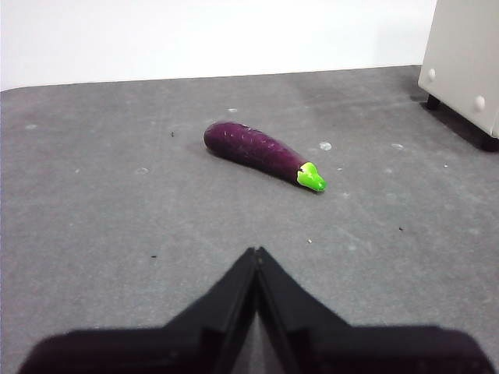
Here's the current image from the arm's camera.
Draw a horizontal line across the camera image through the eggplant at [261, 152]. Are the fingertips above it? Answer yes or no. No.
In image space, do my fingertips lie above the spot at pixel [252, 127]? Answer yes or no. No.
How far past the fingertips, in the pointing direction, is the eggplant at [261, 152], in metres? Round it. About 0.27 metres.
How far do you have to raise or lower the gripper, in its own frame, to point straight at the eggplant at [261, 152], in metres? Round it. 0.03 metres down.
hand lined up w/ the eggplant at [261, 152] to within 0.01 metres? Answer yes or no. no
